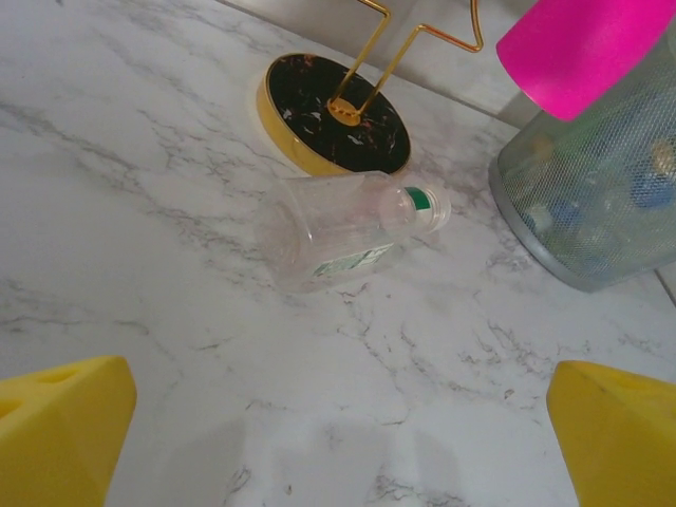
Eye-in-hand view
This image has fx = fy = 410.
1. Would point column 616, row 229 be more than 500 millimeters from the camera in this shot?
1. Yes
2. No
2.
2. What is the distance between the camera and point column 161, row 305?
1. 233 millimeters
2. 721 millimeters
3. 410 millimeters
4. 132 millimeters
1.
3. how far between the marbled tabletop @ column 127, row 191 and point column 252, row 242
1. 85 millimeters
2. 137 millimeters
1.
